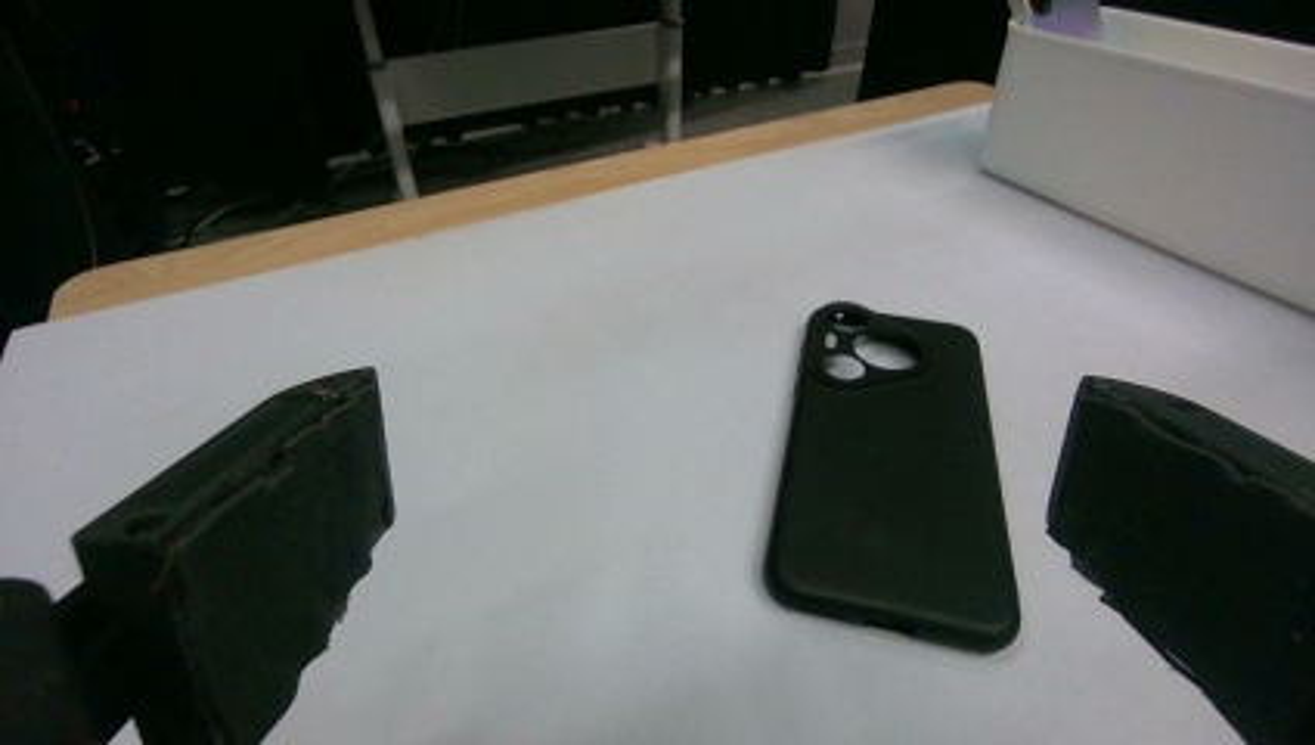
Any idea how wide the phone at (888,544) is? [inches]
3 in
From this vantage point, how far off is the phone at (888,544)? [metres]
0.22 m
